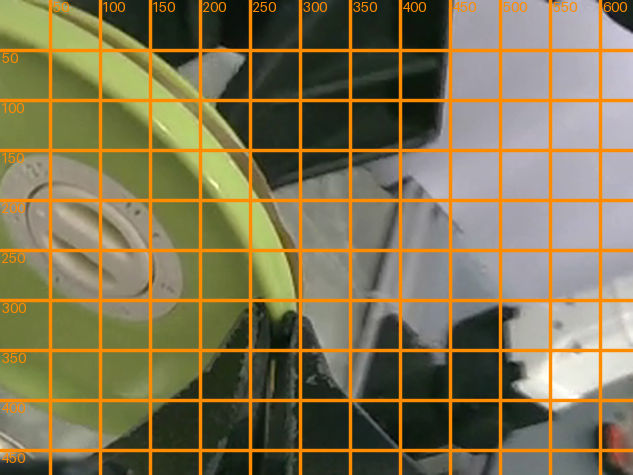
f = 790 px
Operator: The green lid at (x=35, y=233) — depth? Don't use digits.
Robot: sixteen centimetres
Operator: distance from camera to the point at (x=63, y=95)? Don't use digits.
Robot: thirteen centimetres
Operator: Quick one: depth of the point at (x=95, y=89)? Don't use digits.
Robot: thirteen centimetres
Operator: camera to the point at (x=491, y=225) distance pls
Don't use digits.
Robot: eighty-seven centimetres
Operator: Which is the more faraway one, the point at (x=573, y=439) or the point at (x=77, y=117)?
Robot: the point at (x=573, y=439)
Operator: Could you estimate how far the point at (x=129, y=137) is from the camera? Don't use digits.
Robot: fourteen centimetres
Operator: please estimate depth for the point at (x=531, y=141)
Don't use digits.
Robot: seventy-nine centimetres
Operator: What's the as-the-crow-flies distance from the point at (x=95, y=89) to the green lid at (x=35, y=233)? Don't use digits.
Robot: four centimetres
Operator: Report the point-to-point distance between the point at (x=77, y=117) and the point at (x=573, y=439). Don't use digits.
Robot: eighty-five centimetres
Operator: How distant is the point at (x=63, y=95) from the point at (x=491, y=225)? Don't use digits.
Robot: seventy-seven centimetres
